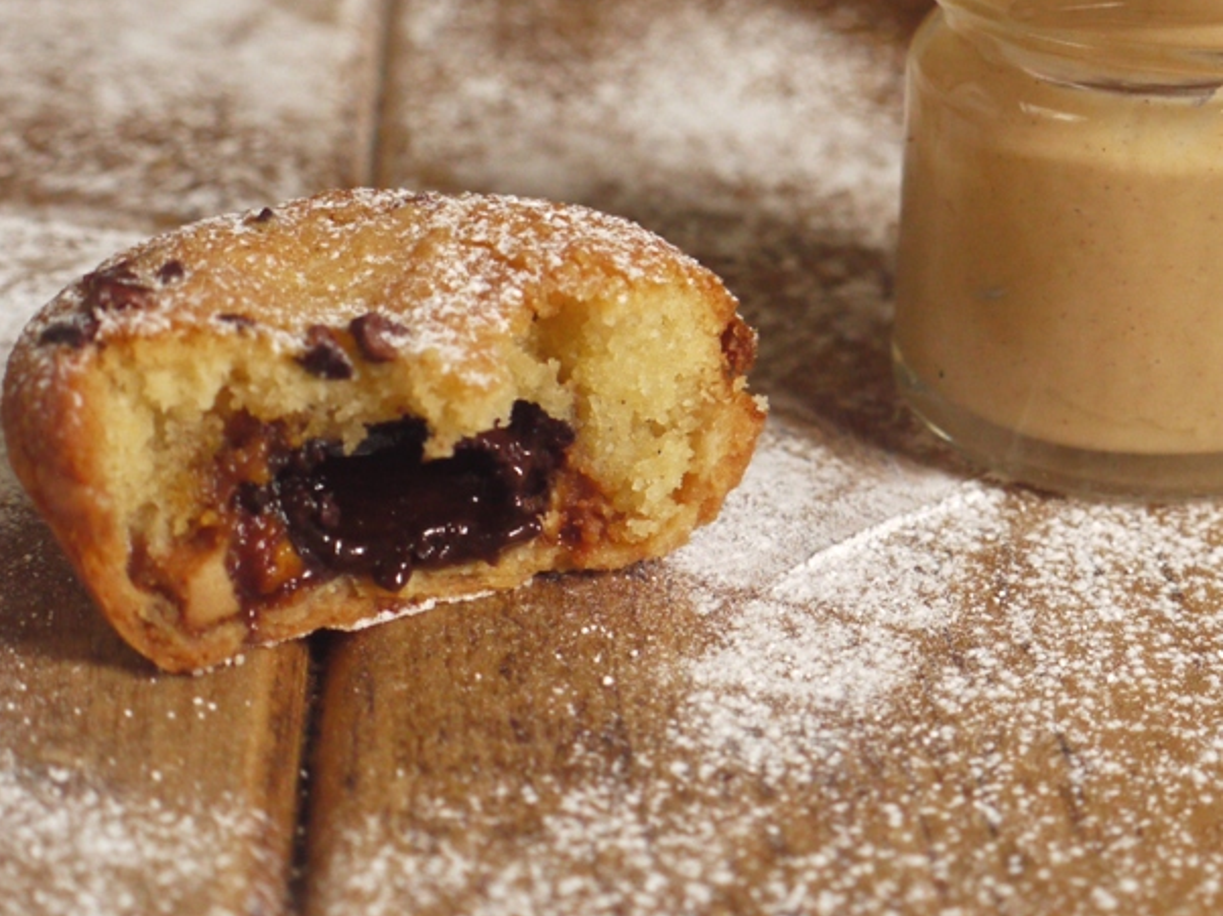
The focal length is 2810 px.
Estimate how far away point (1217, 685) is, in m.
0.254
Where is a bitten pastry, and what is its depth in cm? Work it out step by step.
Pixel: (374, 415)
Endpoints: (15, 458), (752, 354)
Size in the image = √((752 - 15)² + (458 - 354)²) = 744 px
True size ≈ 6.8 cm
Distance from the camera = focal length · true size / size in the image = 2810 · 6.8 / 744 = 25.7 cm
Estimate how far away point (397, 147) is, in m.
0.358
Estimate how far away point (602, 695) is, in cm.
25.1
